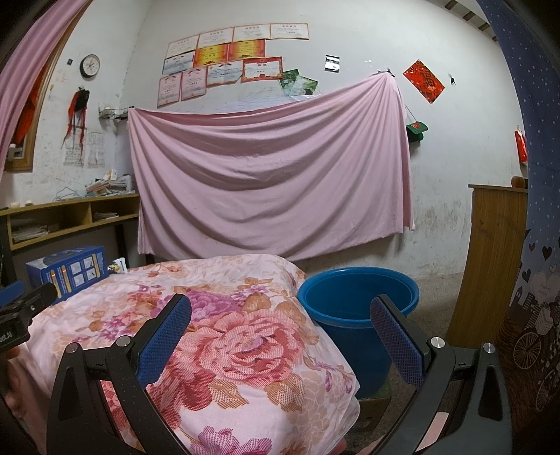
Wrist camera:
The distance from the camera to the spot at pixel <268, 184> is 4 feet.
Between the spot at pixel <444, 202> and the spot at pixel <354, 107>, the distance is 3 feet.
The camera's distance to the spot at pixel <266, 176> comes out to 4 feet.
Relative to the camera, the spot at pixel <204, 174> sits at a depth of 4 feet.
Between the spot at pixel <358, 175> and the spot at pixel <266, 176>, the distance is 2 feet.
